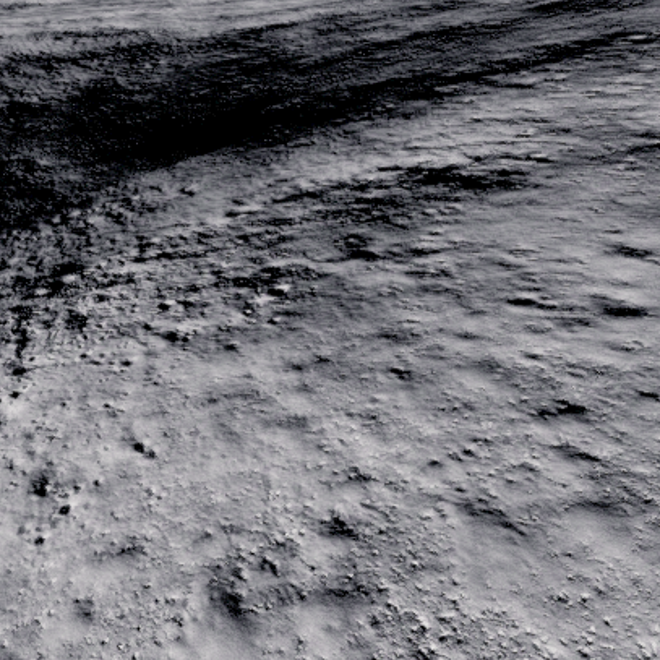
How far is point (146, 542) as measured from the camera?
9511 millimetres

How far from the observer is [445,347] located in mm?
12308

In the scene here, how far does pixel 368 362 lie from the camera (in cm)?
1261

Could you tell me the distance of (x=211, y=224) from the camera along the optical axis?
26.5 meters

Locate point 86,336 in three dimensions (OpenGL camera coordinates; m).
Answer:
(-8.70, -0.17, -18.86)

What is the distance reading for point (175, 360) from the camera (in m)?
15.3

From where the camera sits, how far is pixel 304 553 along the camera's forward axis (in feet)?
27.9

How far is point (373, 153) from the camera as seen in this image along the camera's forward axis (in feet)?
93.2

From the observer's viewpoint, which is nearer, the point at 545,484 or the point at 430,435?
the point at 545,484

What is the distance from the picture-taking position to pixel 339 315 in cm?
1497

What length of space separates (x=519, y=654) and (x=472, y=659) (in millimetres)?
566

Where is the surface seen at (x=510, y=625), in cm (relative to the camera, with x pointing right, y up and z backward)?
(229, -372, -682)

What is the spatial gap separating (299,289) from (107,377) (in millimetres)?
6369

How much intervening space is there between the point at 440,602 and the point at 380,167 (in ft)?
73.2

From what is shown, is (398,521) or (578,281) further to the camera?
(578,281)

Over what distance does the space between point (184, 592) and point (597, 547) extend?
6.17m

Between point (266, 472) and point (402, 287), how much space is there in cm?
732

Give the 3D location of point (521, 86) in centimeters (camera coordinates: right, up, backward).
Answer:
(1174, 1498, -3060)

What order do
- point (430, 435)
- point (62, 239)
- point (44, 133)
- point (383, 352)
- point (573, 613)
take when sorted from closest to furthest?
point (573, 613), point (430, 435), point (383, 352), point (62, 239), point (44, 133)

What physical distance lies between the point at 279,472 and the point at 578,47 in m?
37.7

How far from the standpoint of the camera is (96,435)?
42.6 ft

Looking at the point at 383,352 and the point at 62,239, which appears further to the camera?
the point at 62,239

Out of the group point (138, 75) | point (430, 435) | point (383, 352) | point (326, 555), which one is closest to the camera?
point (326, 555)
